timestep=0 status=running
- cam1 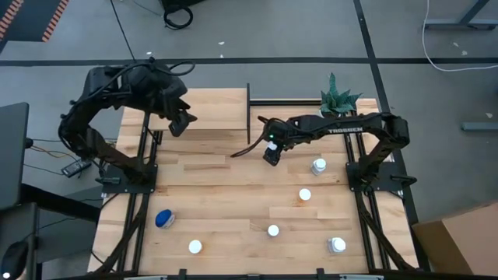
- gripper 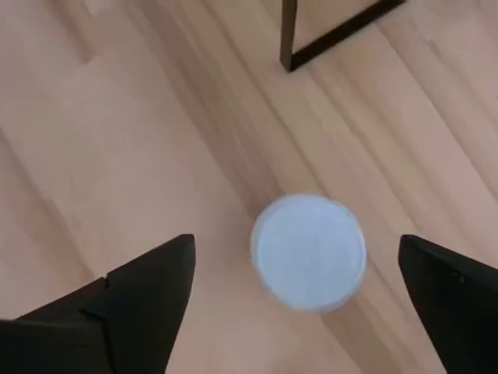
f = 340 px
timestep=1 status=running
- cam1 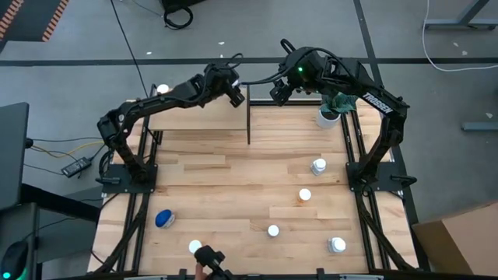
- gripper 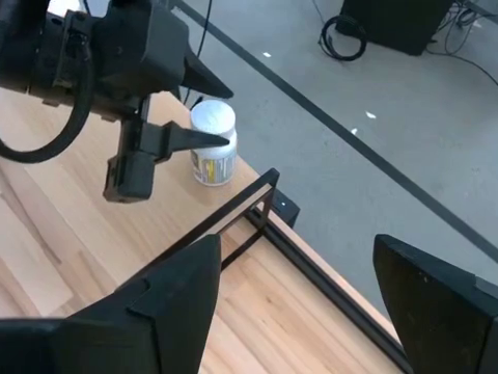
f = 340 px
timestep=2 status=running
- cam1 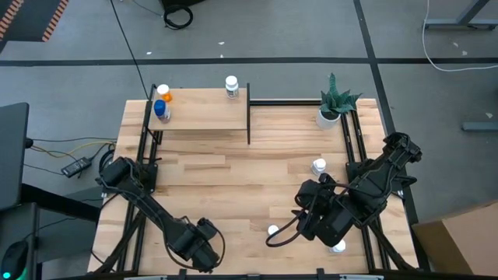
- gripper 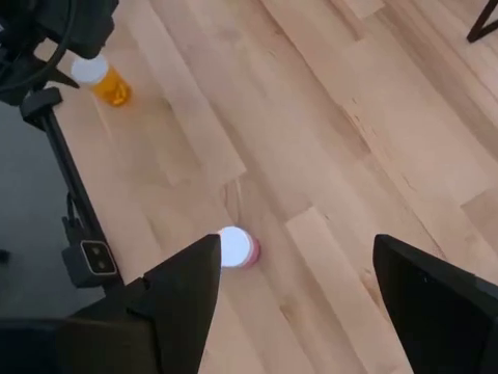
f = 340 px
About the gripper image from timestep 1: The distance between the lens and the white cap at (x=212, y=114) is 33.0 centimeters.
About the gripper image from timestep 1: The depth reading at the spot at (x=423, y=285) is 7.6 centimeters.
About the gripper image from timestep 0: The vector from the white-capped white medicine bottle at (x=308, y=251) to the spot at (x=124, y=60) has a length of 18.8 centimeters.
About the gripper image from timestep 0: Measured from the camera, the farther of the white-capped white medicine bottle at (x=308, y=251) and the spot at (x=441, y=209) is the spot at (x=441, y=209).
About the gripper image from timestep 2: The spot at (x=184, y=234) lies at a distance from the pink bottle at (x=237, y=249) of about 11.7 centimeters.
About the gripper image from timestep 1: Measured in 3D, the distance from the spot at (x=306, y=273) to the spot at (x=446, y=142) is 170.7 centimeters.
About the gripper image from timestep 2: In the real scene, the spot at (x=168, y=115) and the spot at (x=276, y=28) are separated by 19.1 centimeters, point to point.
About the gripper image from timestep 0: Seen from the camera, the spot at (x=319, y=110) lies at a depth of 22.6 centimeters.
